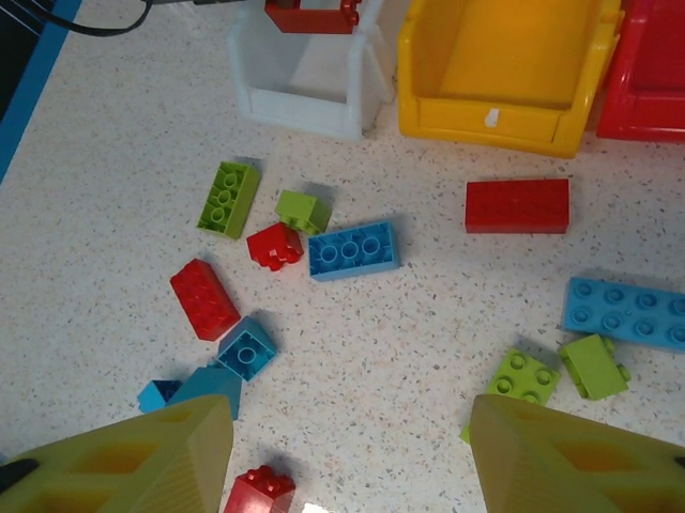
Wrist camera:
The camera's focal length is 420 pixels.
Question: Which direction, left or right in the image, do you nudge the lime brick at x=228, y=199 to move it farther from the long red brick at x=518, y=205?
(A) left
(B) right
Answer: A

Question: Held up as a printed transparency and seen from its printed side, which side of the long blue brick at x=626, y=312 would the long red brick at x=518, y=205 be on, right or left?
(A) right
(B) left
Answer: B

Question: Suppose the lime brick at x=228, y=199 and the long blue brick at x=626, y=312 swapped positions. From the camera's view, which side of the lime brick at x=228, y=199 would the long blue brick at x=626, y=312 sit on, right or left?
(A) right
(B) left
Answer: B

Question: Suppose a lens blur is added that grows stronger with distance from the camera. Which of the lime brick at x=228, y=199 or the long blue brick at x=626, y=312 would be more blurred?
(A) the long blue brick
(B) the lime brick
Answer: B

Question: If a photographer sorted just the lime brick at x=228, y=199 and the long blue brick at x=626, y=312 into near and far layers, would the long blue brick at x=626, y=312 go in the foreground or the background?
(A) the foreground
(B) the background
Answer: A

